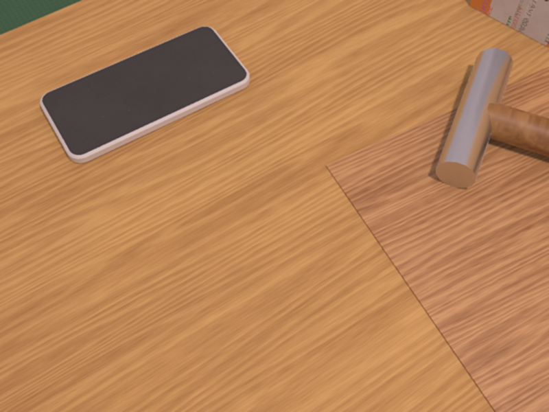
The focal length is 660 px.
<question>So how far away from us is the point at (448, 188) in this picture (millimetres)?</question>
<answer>447 mm, roughly.</answer>
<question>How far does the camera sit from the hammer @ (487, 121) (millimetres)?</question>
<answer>That's 446 mm.</answer>
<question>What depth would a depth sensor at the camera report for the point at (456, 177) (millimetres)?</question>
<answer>Looks like 439 mm.</answer>
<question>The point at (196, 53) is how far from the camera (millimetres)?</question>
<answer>Estimated at 505 mm.</answer>
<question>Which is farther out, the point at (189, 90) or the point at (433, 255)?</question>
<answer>It would be the point at (189, 90).</answer>
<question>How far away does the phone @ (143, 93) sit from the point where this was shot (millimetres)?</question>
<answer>Maybe 485 mm.</answer>
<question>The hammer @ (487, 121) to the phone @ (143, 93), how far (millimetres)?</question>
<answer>It's about 245 mm.</answer>
